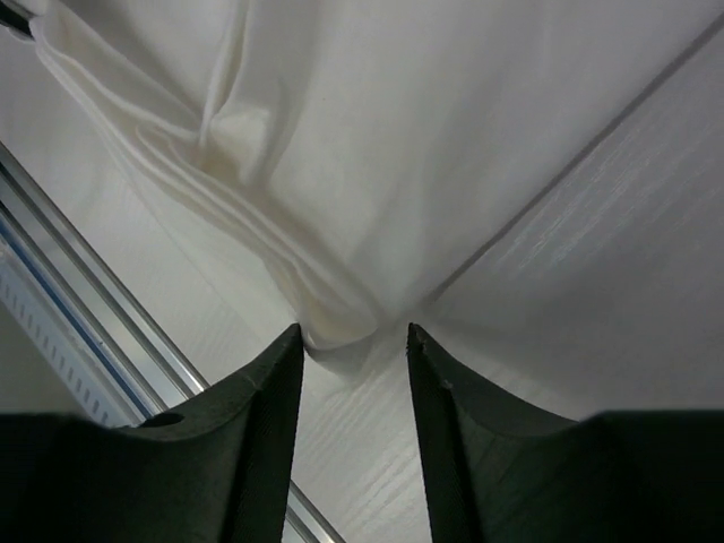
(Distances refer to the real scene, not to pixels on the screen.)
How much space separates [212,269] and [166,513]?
0.486 feet

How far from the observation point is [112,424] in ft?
0.994

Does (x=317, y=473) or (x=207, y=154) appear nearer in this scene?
(x=207, y=154)

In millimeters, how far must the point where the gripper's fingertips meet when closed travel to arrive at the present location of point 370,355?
25

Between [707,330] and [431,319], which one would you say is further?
[431,319]

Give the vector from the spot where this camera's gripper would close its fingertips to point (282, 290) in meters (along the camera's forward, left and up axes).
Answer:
(0.020, 0.028, 0.014)

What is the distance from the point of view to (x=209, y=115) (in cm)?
16.6

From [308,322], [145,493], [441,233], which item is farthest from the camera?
[308,322]

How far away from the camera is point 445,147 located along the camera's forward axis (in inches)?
5.25

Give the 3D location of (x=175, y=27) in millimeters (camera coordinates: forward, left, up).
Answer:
(177, 75, 99)

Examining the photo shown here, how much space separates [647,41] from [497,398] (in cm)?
9.2

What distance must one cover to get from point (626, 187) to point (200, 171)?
0.464ft

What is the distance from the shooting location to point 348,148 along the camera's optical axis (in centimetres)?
15.0

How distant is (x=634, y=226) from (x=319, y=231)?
10.0cm

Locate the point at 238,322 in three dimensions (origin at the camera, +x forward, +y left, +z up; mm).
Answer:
(211, 58, -24)

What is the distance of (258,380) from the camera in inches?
3.74

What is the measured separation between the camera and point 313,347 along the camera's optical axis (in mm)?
169

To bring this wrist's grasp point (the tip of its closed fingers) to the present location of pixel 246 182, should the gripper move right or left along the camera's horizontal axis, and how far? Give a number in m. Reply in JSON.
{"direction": "left", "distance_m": 0.042}

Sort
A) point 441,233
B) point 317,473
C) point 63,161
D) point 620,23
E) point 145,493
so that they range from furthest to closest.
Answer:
point 63,161, point 317,473, point 441,233, point 620,23, point 145,493

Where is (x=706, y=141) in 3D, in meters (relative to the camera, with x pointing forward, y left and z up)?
(0.104, -0.082, 0.031)

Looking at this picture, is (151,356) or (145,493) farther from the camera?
(151,356)

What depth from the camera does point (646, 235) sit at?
0.115 metres

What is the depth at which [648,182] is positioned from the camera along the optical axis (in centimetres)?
11.2

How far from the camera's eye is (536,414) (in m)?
0.076

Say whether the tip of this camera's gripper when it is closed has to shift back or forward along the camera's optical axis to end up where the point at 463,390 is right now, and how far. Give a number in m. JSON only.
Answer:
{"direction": "back", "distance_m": 0.060}

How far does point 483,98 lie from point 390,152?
1.27 inches

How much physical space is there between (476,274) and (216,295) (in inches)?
5.09
